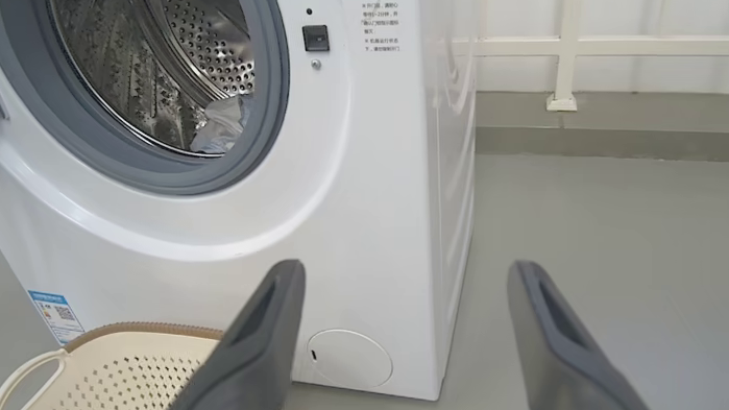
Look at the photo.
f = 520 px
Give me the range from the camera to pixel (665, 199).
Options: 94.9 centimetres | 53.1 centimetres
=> 94.9 centimetres
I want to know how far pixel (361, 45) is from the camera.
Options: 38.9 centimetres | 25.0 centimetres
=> 38.9 centimetres
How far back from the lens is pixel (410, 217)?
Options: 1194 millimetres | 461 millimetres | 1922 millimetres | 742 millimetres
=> 461 millimetres
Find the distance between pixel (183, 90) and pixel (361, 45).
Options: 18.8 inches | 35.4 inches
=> 18.8 inches
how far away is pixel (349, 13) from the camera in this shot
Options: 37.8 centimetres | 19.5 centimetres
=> 37.8 centimetres
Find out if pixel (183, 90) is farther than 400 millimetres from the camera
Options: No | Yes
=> Yes
